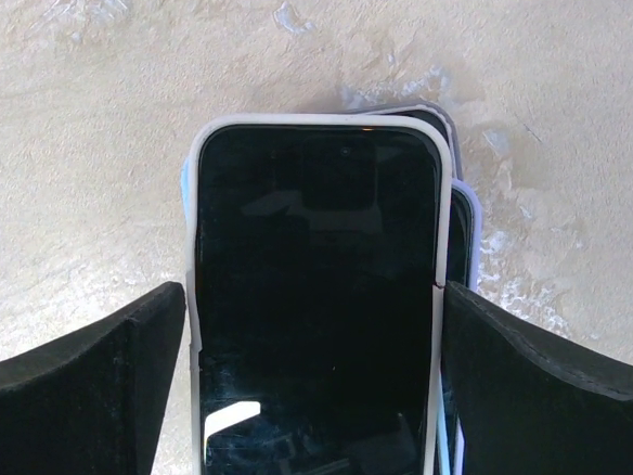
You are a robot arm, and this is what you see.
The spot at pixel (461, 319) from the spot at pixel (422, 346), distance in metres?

Around 0.028 meters

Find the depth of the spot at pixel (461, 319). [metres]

Around 0.125 meters

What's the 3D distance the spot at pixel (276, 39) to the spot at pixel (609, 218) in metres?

Around 0.148 meters

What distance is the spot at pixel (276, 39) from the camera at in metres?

Around 0.181 meters

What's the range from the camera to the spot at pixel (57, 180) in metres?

Around 0.186 meters

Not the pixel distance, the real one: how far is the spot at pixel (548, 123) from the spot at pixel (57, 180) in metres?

Around 0.195 meters

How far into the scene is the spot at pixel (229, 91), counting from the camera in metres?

Around 0.183 meters

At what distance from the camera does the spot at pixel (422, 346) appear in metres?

Around 0.149 meters

